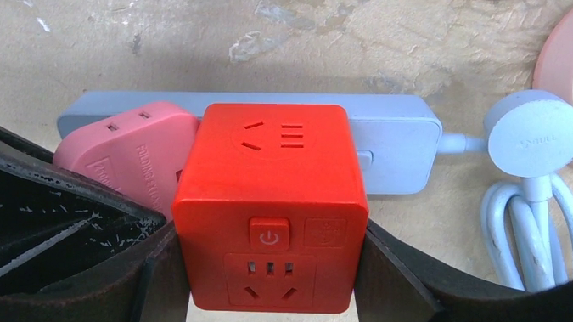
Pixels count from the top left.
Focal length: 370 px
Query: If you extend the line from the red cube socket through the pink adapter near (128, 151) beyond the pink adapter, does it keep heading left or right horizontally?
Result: left
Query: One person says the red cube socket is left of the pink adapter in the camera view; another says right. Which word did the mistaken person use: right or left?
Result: left
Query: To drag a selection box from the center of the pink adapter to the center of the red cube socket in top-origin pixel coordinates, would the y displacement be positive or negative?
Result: positive
